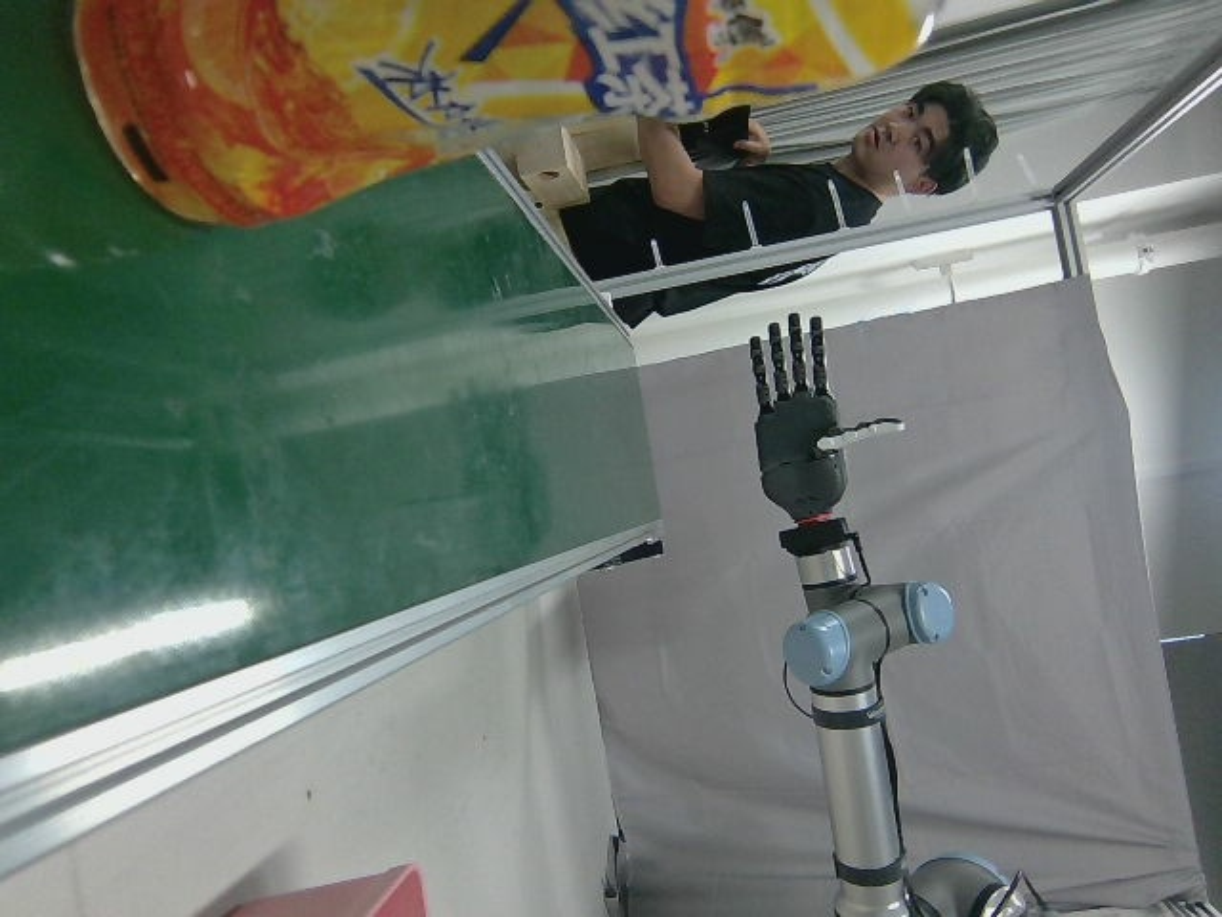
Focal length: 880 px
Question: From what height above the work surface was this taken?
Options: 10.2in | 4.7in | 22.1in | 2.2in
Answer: 4.7in

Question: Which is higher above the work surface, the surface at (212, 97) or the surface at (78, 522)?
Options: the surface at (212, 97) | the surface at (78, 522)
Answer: the surface at (212, 97)

